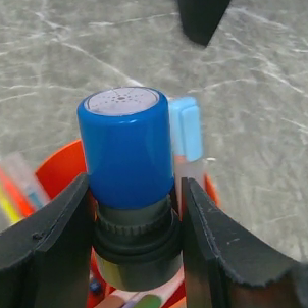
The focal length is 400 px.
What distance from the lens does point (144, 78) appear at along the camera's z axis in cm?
47.2

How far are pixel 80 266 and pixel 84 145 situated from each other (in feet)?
0.114

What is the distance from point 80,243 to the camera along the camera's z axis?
0.113m

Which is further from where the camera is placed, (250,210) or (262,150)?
(262,150)

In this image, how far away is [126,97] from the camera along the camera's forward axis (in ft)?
0.394

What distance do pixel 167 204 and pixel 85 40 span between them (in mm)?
415

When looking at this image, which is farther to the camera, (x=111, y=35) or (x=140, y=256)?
(x=111, y=35)

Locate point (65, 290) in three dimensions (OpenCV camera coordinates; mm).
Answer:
(-21, 33, 97)

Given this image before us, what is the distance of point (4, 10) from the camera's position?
1.723ft

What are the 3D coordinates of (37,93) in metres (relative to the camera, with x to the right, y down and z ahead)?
(-0.135, -0.070, 0.460)

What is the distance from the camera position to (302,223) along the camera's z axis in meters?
0.390

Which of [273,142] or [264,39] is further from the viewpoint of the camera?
[264,39]

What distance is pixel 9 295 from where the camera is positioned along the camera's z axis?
6.2cm

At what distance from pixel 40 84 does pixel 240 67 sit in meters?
0.241

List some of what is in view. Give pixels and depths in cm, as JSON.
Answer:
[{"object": "pot", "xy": [52, 180], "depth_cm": 32.8}]

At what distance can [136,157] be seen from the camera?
11.3 centimetres

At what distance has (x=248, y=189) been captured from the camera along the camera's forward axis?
0.407 metres

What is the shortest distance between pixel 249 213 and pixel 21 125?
260 millimetres
